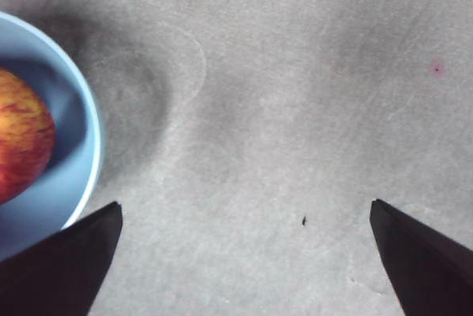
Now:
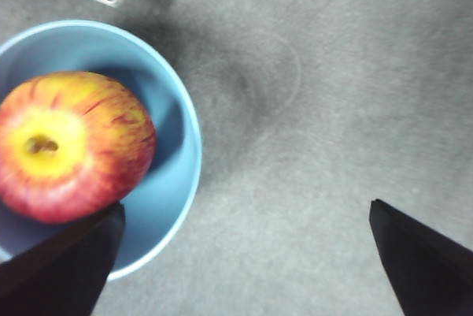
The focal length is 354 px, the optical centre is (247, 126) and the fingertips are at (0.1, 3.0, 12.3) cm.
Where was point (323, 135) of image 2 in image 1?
[229, 123]
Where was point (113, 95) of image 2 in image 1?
[3, 83]
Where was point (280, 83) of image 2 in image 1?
[186, 75]
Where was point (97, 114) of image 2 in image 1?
out of view
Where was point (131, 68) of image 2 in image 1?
[26, 59]
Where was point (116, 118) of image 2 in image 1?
[7, 106]
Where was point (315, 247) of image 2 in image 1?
[224, 229]
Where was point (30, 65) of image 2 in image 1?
out of view
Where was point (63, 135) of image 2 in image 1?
out of view
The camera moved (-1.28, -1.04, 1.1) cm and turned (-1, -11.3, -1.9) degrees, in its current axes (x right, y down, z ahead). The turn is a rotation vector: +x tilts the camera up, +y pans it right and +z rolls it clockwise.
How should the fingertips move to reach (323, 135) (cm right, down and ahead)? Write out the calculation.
Match in image 1: (229, 123)
Lens distortion: small
Without the rotation = (229, 123) rotated by (1, 11.3, 1.9) degrees = (299, 117)
Parallax in x = 299 - 323 = -24 px
Pixels from centre = 299 - 247 = 52 px
Depth = (focal length · move right - pixels from centre · move ahead) / parallax = (354 · (-1.28) - 52 · 1.1) / (-24) = (-453.12 - 57.2) / (-24) = -510.32 / (-24) = 21.3 cm
Right of the camera = (x - centre x) · depth / focal length = (323 - 247) · 21.3 / 354 = 4.6 cm
Down from the camera = (y - centre y) · depth / focal length = (135 - 126) · 21.3 / 354 = 0.5 cm
Offset = (right, down, depth) - fingertips = (4.6, 0.5, 21.3) - (0.1, 3.0, 12.3) = (4.5, -2.5, 9.0) cm
Between the fingers? no
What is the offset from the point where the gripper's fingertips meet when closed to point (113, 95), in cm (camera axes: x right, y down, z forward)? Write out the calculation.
Match in image 1: (3, 83)
Lens distortion: small
Without the rotation = (3, 83) rotated by (1, 11.3, 1.9) degrees = (96, 75)
Parallax in y = 75 - 95 = -20 px
Pixels from centre = 75 - 126 = -51 px
Depth = (focal length · move down - pixels from centre · move ahead) / parallax = (354 · (-1.04) - (-51) · 1.1) / (-20) = (-368.16 - (-56.1)) / (-20) = -312.06 / (-20) = 15.6 cm
Right of the camera = (x - centre x) · depth / focal length = (113 - 247) · 15.6 / 354 = -5.9 cm
Down from the camera = (y - centre y) · depth / focal length = (95 - 126) · 15.6 / 354 = -1.4 cm
Offset = (right, down, depth) - fingertips = (-5.9, -1.4, 15.6) - (0.1, 3.0, 12.3) = (-6.0, -4.4, 3.3) cm
Between the fingers? no
